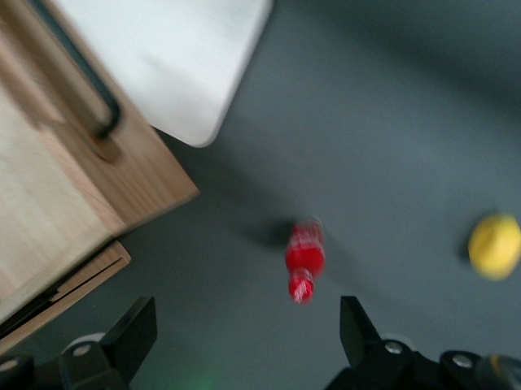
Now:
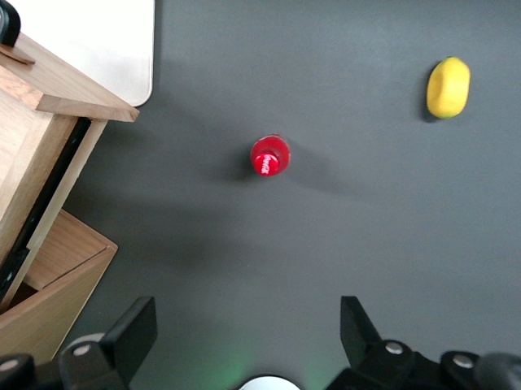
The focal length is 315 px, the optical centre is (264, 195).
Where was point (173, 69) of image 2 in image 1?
[241, 125]
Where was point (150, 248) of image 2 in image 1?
[160, 271]
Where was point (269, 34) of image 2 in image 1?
[344, 128]
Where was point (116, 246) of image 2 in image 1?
[129, 258]
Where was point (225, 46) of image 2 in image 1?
[298, 123]
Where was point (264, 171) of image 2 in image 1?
[297, 294]
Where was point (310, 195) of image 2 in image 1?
[326, 282]
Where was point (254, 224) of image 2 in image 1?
[264, 288]
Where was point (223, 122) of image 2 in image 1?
[270, 189]
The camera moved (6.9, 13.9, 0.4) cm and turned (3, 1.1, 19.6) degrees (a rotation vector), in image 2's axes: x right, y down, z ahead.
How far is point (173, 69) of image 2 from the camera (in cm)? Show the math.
Same point in image 1: (241, 125)
Lens distortion: small
With the camera's turn undone = (241, 125) rotated by (-3, -1.1, -19.6) degrees = (216, 154)
Disparity in y = 154 - 69 = 85 px
Pixels from centre = 154 - 195 = -41 px
Depth = (focal length × move down - pixels from centre × move ahead) / disparity = (315 × 13.9 - (-41) × 0.4) / 85 = (4378.5 - (-16.4)) / 85 = 4394.9 / 85 = 51.7 cm
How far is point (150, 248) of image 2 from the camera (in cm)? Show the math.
Same point in image 1: (160, 271)
Lens distortion: small
With the camera's turn undone = (160, 271) rotated by (-3, -1.1, -19.6) degrees = (187, 321)
Disparity in y = 321 - 248 = 73 px
Pixels from centre = 321 - 195 = 126 px
Depth = (focal length × move down - pixels from centre × move ahead) / disparity = (315 × 13.9 - 126 × 0.4) / 73 = (4378.5 - 50.4) / 73 = 4328.1 / 73 = 59.3 cm
